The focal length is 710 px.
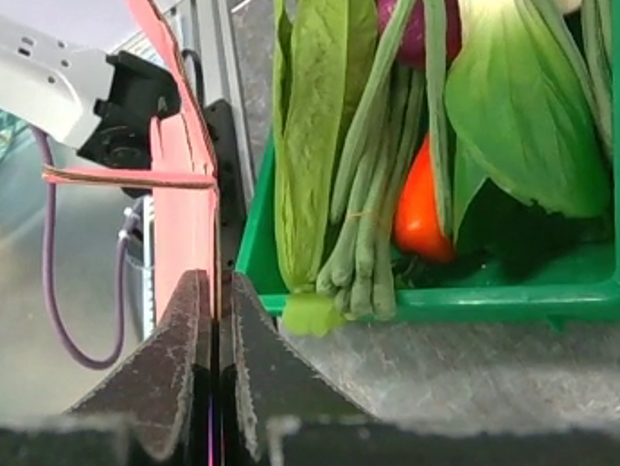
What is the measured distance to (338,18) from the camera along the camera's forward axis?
1.577 ft

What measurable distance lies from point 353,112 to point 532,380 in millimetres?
201

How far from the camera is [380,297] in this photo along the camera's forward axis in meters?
0.38

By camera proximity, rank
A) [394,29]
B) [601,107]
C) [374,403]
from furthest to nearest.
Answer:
[394,29] → [601,107] → [374,403]

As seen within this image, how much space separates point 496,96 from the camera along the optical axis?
1.315ft

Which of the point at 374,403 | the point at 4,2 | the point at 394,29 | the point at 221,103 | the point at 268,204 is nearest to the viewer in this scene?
the point at 374,403

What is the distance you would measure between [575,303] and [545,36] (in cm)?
16.3

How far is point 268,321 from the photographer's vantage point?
0.11 metres

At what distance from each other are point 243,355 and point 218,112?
593mm

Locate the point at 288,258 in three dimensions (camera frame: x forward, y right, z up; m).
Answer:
(0.472, -0.015, -0.016)

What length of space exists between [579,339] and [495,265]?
65 millimetres

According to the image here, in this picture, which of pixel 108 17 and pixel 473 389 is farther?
pixel 108 17

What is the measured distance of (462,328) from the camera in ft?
1.44

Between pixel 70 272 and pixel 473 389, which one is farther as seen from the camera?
pixel 70 272

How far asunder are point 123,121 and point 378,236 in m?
0.21

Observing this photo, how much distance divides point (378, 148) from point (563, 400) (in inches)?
7.57

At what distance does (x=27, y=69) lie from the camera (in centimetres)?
45.9

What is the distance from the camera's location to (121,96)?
50.7 centimetres

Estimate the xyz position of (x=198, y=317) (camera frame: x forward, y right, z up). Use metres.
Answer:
(0.119, -0.019, -0.014)

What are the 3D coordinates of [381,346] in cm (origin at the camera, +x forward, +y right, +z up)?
(46.4, 4.5, -7.2)

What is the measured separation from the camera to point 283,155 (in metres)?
0.48

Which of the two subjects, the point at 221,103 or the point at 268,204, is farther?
the point at 221,103

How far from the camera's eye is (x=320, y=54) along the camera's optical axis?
47.5 centimetres
